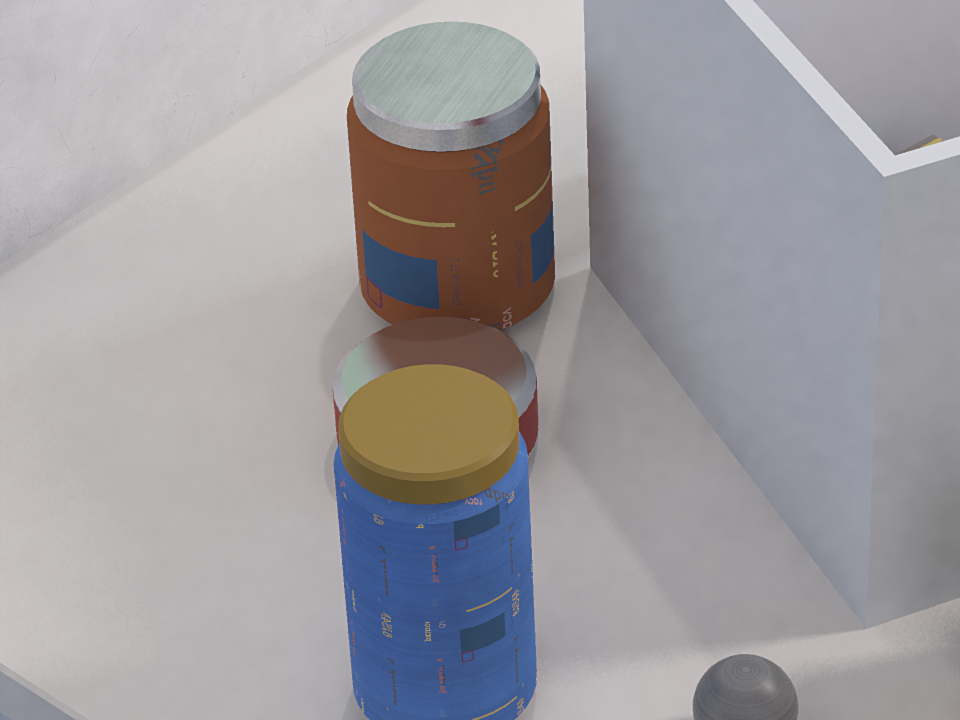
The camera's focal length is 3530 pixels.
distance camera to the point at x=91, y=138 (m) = 1.61
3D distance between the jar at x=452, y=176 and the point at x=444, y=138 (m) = 0.02
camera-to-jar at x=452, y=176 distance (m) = 1.48
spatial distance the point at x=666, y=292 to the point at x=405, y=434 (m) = 0.25
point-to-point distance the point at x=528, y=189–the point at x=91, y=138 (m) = 0.23
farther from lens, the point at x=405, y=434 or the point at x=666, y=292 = point at x=666, y=292
